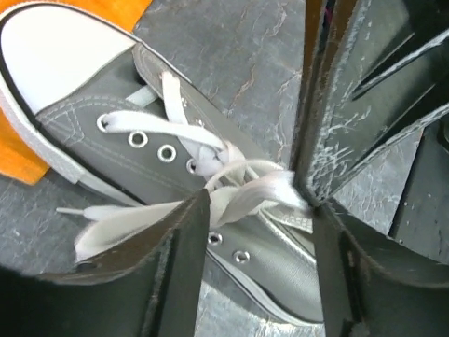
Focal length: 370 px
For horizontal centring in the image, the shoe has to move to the right.
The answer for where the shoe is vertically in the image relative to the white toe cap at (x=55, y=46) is down.
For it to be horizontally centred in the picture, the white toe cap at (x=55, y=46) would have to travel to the right.
